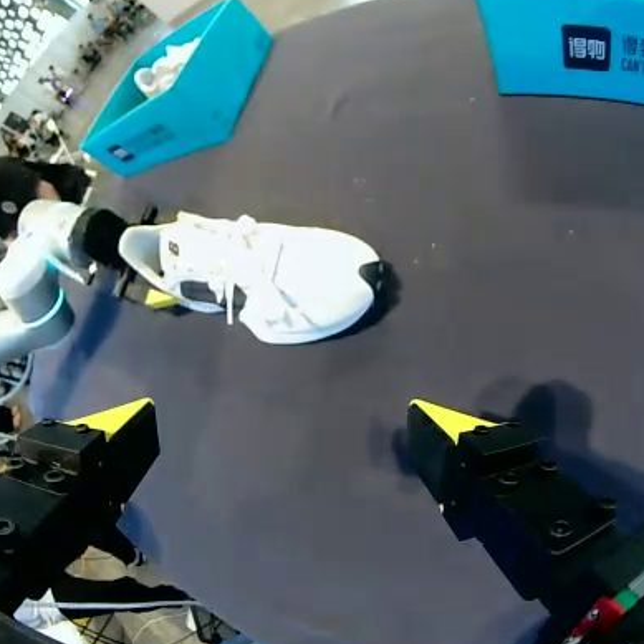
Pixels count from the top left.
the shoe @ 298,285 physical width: 10 centimeters.
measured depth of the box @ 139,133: 55 centimeters.
